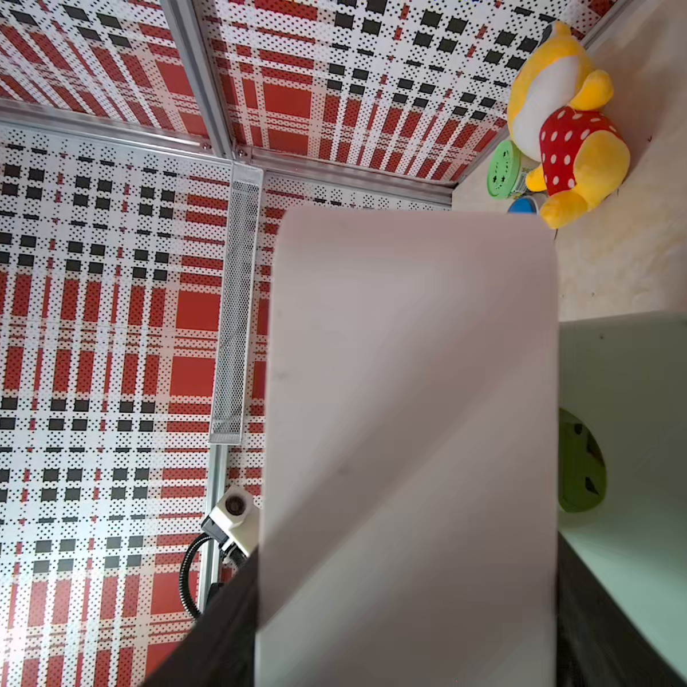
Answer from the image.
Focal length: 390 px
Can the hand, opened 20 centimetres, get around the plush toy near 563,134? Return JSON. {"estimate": true}
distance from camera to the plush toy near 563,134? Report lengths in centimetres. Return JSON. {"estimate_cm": 37.0}
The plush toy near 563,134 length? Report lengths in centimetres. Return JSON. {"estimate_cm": 16.5}
